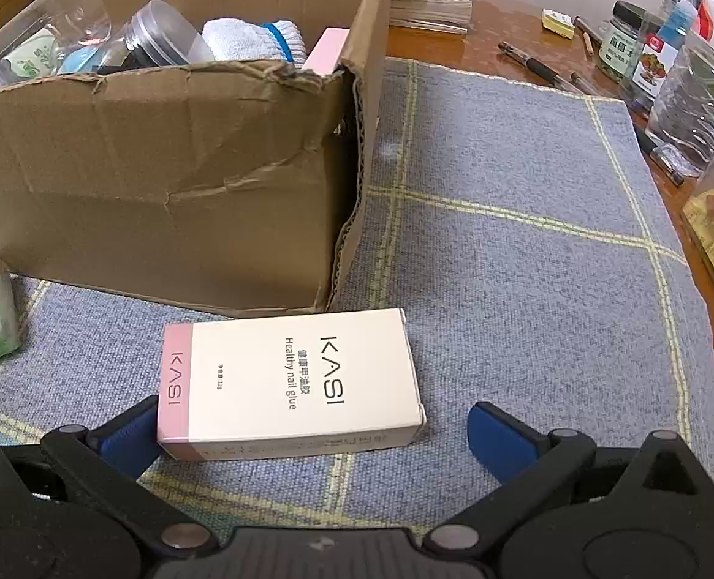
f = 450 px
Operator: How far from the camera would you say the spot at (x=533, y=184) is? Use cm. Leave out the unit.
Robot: 23.8
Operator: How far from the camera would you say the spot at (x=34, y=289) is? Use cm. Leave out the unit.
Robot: 17.0
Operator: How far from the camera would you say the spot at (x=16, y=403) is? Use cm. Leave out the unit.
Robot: 13.8
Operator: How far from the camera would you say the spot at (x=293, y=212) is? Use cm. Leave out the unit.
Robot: 11.8
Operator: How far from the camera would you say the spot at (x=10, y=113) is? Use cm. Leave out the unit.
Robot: 9.1
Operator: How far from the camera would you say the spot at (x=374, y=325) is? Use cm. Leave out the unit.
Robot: 13.3
